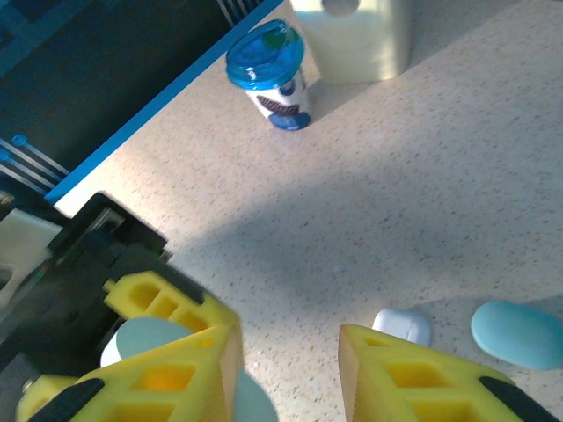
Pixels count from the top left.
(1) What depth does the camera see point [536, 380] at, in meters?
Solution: 0.245 meters.
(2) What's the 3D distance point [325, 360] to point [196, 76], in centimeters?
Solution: Roughly 55.3 centimeters in a straight line.
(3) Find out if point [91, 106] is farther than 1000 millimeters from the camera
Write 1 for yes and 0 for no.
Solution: 0
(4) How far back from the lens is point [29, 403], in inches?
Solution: I'd estimate 4.8 inches.
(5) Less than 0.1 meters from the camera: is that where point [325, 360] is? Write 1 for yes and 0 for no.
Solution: 0
